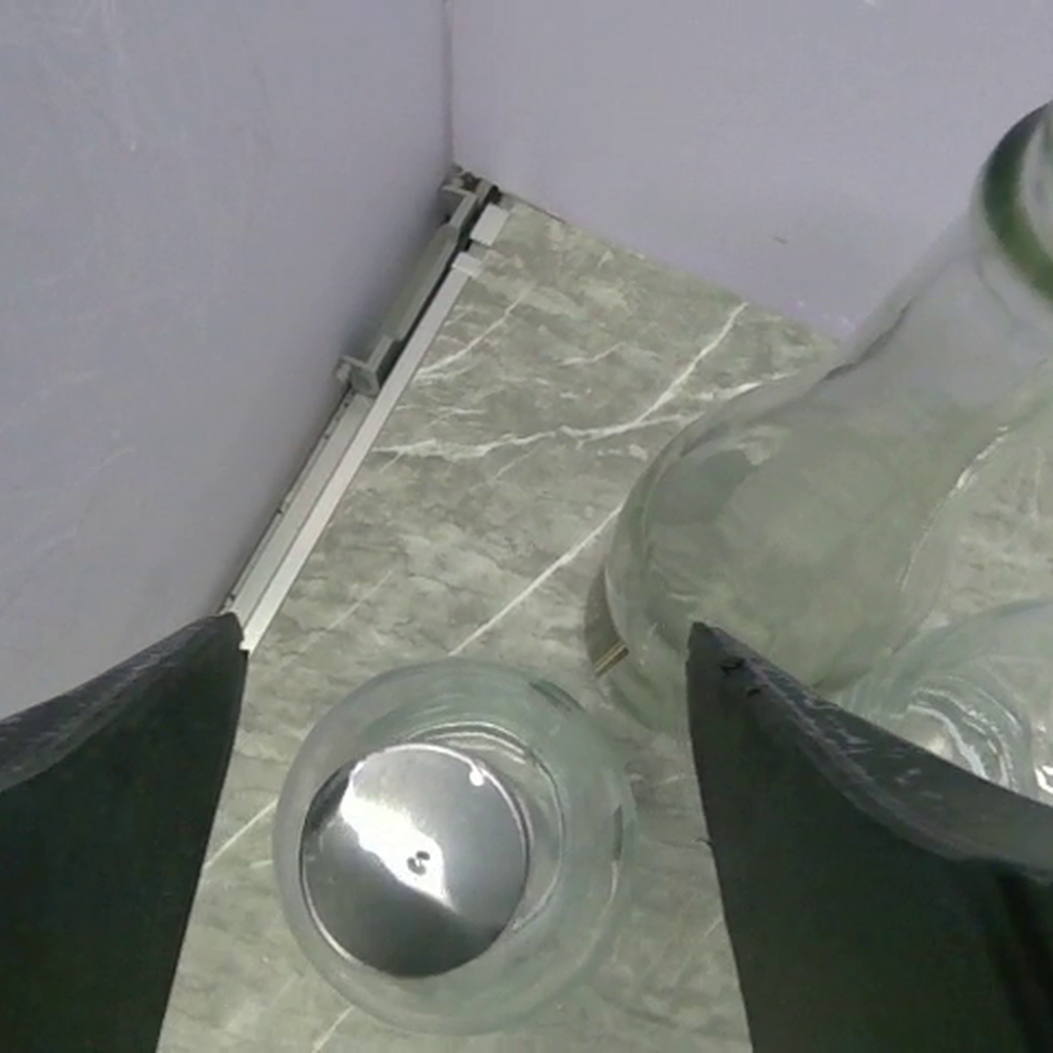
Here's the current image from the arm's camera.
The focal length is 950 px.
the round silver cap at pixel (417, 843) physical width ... 0.031 m
